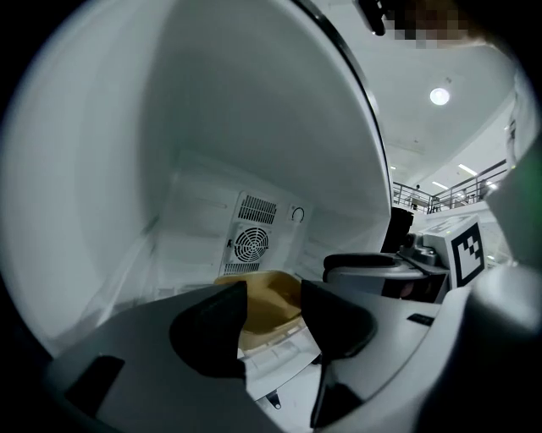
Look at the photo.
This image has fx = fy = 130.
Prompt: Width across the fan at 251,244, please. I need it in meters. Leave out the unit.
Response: 0.082

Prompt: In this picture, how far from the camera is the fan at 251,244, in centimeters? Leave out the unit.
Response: 26.3

